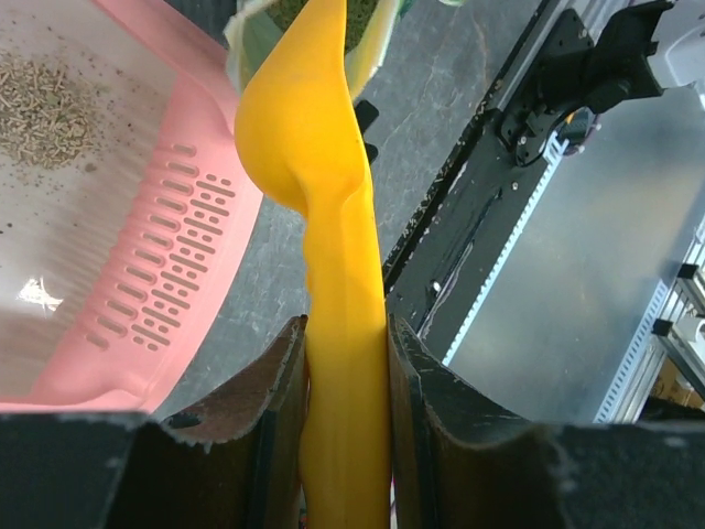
1. distance from the spot at pixel (435, 348) to the spot at pixel (544, 135)? Answer in millimeters. Roughly is fine. Tell me briefly.
Looks like 297 mm.
2. which of the spot at pixel (191, 144) and the spot at pixel (435, 348) does the camera see from farther away
Tell me briefly.
Looks like the spot at pixel (435, 348).
3. More than 1000 mm between the camera and the spot at pixel (544, 135)? Write 1 for yes and 0 for no.
0
4. Judging by depth only, is the spot at pixel (343, 182) nearer to the viewer than the spot at pixel (194, 169)? Write 1 for yes and 0 for no.
1
5. Could you estimate how far the spot at pixel (378, 106) is from the camera? Answer in millimeters. Roughly is fine. Tell me briefly.
474 mm or so.
6. How far does the spot at pixel (508, 150) lie from the point of view of this shot? Answer in millimeters. Roughly is fine. Tell me briefly.
It's 569 mm away.
